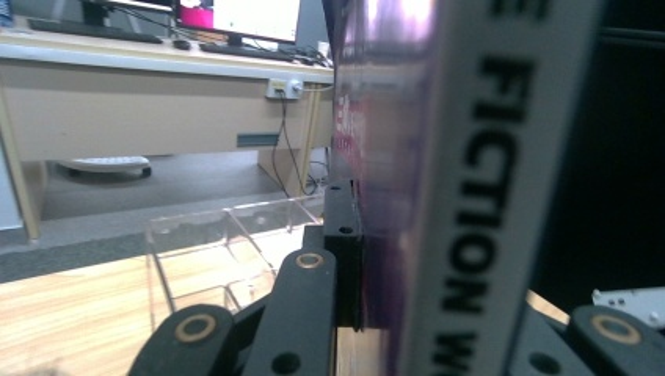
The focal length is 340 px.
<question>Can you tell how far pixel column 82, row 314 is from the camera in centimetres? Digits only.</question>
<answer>38</answer>
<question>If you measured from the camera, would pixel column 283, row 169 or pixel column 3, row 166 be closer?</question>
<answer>pixel column 3, row 166</answer>
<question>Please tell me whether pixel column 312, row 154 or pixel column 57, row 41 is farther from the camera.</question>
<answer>pixel column 312, row 154</answer>
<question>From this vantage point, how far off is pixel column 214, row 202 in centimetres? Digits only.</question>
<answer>177</answer>
